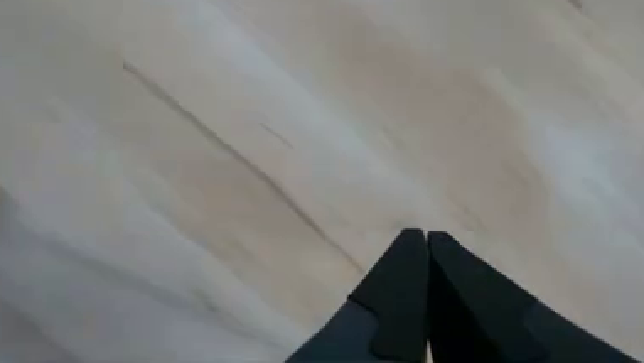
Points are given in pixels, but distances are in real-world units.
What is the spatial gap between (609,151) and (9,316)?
28.6 centimetres

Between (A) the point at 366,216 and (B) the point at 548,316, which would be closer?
(B) the point at 548,316

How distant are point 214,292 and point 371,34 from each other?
0.439 feet

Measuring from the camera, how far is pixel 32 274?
272mm

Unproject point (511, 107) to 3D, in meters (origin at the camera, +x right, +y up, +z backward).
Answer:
(0.067, 0.026, -0.187)

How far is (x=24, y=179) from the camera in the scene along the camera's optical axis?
9.94 inches

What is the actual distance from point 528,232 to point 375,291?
5.63 inches

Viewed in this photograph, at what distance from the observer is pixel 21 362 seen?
296 millimetres

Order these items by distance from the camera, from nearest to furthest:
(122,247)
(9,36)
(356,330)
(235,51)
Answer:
(356,330), (235,51), (9,36), (122,247)

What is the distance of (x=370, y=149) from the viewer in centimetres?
20.6

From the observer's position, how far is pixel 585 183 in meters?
0.190

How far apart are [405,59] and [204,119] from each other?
0.083 m

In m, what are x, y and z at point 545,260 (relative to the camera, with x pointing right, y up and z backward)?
(0.087, -0.031, -0.205)

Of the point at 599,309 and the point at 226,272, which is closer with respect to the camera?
the point at 599,309

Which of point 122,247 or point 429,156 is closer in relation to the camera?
point 429,156

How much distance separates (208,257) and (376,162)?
88 millimetres

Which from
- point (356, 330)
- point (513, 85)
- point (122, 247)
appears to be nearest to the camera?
point (356, 330)

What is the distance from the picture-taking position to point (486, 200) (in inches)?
7.94

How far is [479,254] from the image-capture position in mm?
211

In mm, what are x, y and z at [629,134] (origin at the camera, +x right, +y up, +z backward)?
(107, 16, -180)

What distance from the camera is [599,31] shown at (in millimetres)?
170

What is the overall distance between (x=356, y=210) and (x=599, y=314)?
10.4cm

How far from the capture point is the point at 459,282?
8.0cm
